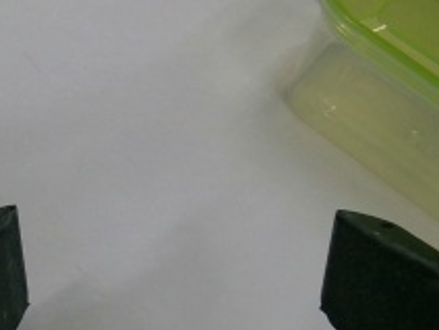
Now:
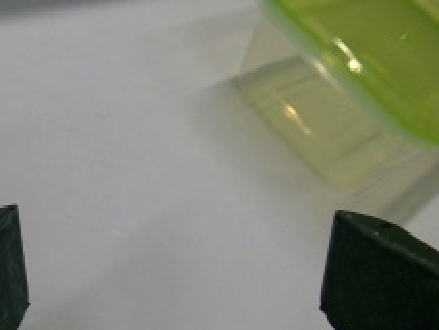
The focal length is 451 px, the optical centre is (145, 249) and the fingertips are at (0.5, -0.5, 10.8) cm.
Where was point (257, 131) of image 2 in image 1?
[308, 137]
